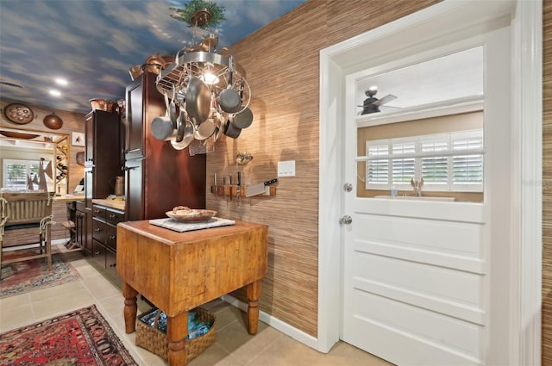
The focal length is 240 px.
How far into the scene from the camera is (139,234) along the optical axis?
1.42m

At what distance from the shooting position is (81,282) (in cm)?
262

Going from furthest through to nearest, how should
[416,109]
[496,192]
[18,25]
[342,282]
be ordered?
1. [18,25]
2. [342,282]
3. [416,109]
4. [496,192]

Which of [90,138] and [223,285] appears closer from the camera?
[223,285]

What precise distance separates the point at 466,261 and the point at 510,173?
1.61 ft

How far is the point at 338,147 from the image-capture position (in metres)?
1.66

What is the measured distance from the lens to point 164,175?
2.12 metres

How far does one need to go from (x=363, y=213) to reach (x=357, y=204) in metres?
0.07

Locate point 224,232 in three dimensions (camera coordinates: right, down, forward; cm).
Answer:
(-32, 31, 148)

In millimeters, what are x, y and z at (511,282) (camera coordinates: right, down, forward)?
(1077, 459, 1082)

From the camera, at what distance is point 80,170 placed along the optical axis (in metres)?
4.54

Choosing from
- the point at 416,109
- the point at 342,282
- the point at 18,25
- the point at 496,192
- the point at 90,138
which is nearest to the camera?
the point at 496,192

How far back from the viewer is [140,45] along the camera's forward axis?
7.41ft

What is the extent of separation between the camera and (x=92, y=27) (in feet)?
6.64

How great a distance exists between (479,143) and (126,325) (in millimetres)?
2538

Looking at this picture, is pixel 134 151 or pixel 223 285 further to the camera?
pixel 134 151

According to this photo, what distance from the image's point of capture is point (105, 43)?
224cm

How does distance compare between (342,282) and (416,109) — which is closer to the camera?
(416,109)

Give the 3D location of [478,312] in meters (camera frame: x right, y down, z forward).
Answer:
(1.05, 0.67, 1.23)

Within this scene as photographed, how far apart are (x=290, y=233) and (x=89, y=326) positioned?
1687mm

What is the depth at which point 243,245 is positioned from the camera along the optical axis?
154cm

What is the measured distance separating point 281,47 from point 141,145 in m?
1.45

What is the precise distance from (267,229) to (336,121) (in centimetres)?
91
